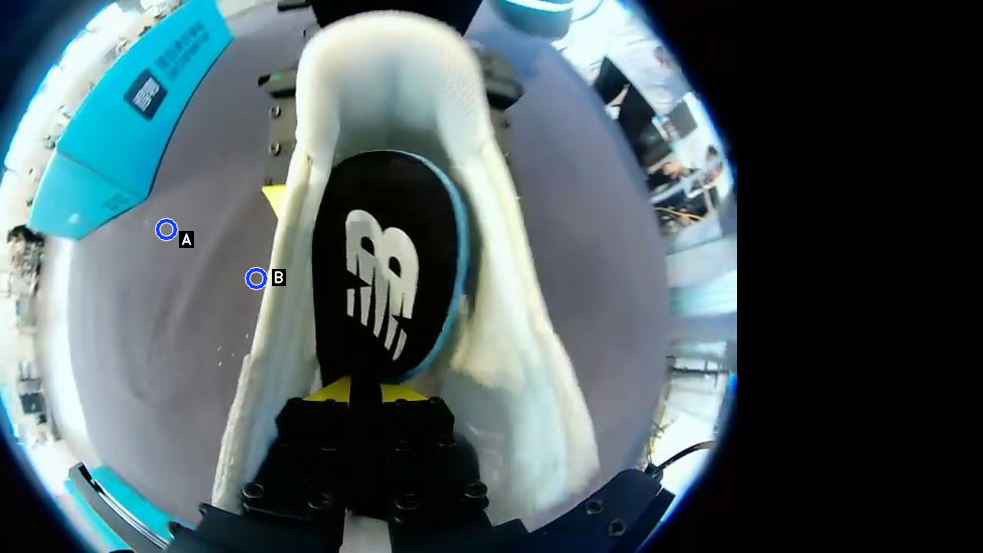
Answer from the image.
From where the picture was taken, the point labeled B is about 15.2 cm away.
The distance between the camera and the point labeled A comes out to 16.2 cm.
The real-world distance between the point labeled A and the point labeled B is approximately 11.7 cm.
